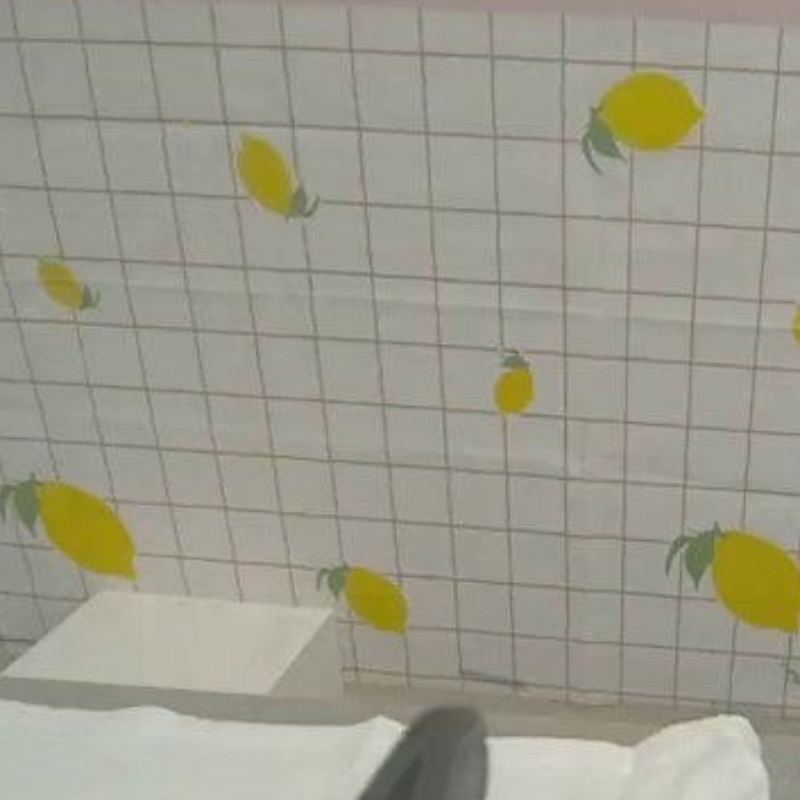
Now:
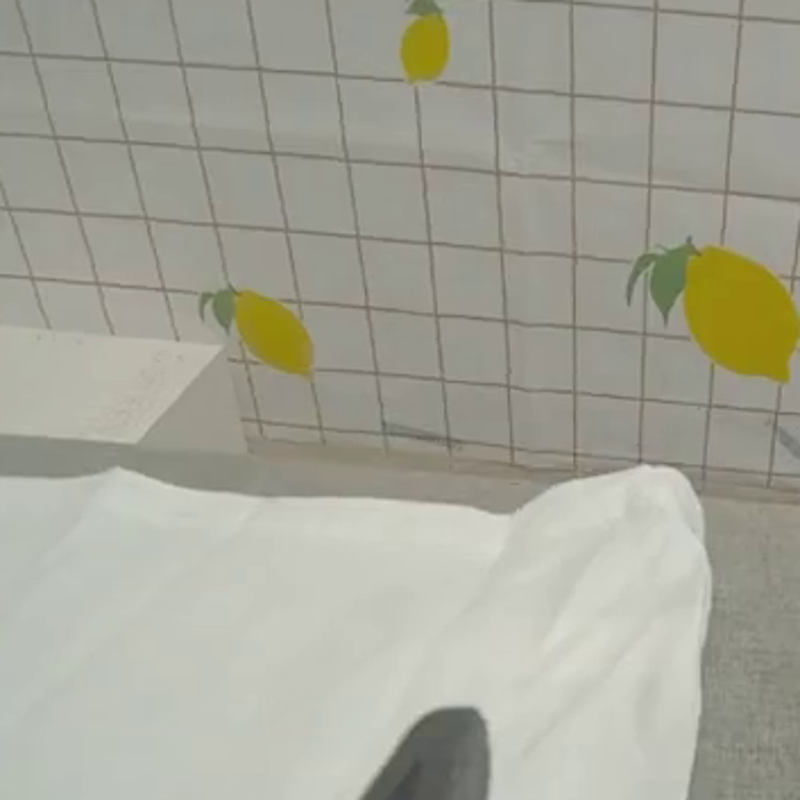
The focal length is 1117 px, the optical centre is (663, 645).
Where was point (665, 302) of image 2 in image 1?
[696, 572]
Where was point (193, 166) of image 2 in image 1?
[322, 473]
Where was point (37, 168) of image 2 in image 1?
[196, 474]
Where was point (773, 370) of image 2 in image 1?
[785, 624]
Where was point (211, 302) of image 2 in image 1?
[327, 576]
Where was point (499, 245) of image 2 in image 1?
[564, 531]
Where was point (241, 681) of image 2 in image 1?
out of view
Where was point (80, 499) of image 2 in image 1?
[356, 741]
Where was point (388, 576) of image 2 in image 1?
[564, 788]
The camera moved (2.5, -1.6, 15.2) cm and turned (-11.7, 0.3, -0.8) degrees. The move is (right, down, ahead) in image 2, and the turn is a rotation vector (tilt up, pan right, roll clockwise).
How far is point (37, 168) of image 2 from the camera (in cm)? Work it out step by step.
In image 1: (196, 474)
Lens distortion: too large to triangulate
Depth by eye ≈ 74.5 cm
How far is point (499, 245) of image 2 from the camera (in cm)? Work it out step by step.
In image 1: (564, 531)
Lens distortion: small
With the camera's turn undone = (564, 531) rotated by (11.7, -0.3, 0.8) degrees = (557, 291)
Disparity in x = 557 - 499 = 58 px
Pixels from centre = 557 - 663 = -106 px
Depth = (focal length · move right - pixels from centre · move ahead) / disparity = (1117 · 2.5 - (-106) · 15.2) / 58 = (2792.5 - (-1611.2)) / 58 = 4403.7 / 58 = 75.9 cm
